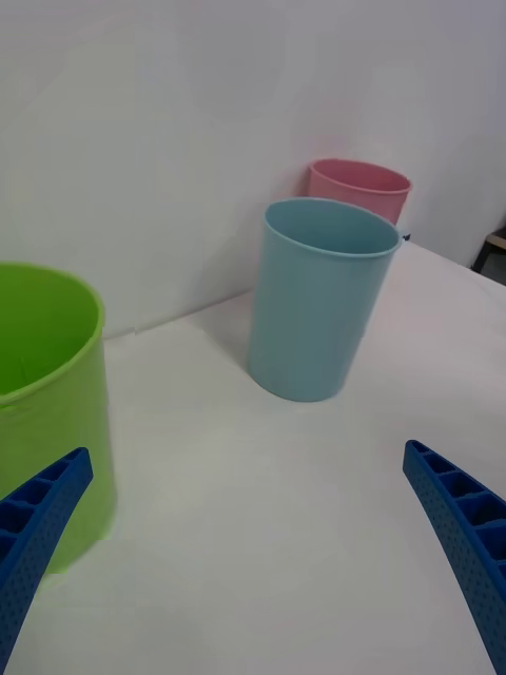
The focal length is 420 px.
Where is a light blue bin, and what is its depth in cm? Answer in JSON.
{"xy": [310, 306], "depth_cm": 46.5}
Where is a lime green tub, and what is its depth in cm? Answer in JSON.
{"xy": [42, 401], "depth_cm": 24.4}
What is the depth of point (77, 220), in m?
0.489
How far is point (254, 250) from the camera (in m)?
0.722
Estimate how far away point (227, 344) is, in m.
0.641
